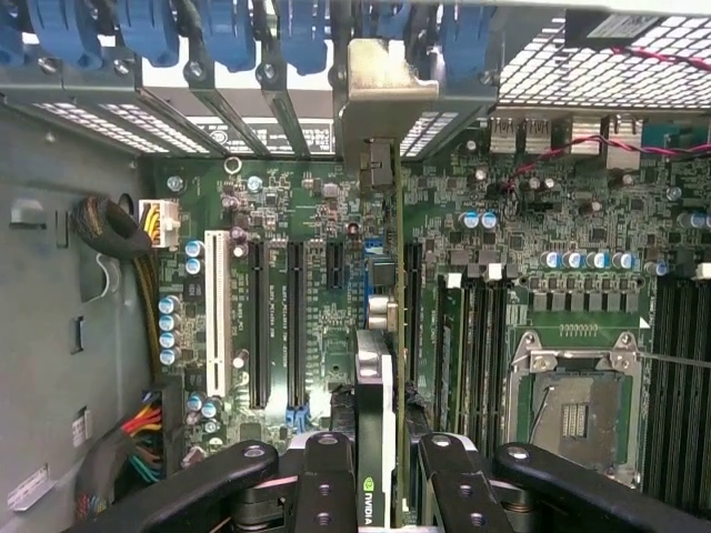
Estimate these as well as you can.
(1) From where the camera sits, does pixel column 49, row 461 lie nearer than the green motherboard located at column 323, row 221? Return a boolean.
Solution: True
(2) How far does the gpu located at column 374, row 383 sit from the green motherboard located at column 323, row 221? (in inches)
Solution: About 4.8 inches.
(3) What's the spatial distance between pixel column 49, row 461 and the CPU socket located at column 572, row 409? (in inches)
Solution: About 9.9 inches.
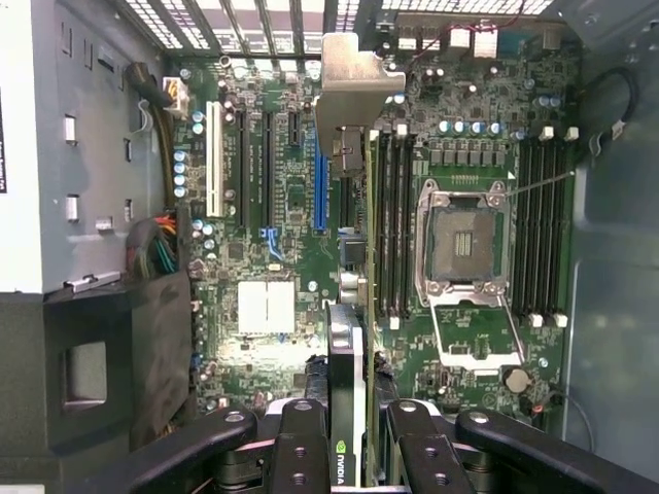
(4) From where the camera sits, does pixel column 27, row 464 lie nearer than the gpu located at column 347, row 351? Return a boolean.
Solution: False
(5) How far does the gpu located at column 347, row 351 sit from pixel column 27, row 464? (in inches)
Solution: About 6.7 inches.
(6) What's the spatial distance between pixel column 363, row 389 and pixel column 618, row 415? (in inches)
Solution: About 9.8 inches.
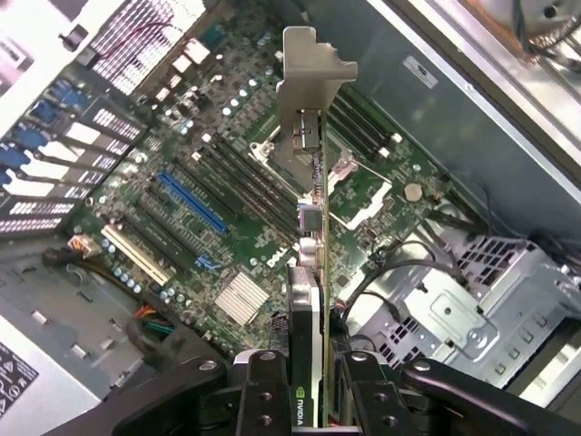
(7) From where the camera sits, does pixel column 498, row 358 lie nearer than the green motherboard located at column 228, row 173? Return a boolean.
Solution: True
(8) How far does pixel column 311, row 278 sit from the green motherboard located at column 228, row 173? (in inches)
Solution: About 10.1 inches.
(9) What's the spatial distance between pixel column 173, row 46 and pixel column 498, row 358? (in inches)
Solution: About 16.4 inches.
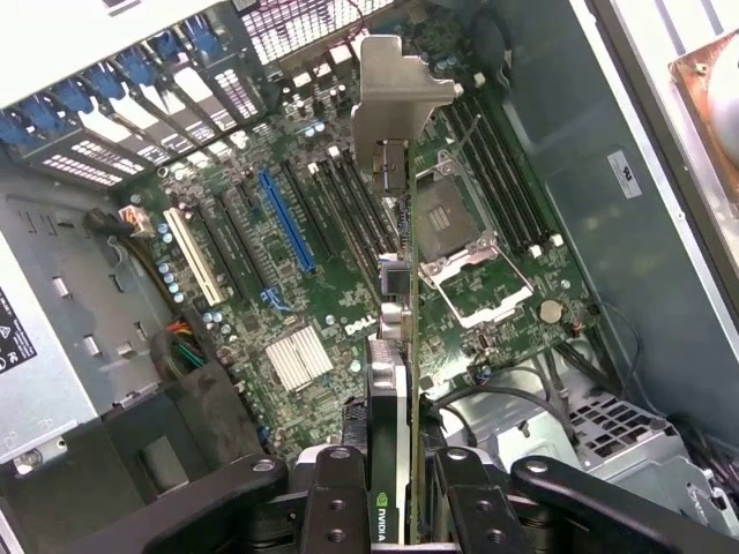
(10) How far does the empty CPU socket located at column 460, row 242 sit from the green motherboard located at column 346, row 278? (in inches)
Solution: About 4.0 inches.
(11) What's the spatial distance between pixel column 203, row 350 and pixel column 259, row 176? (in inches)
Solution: About 5.8 inches.
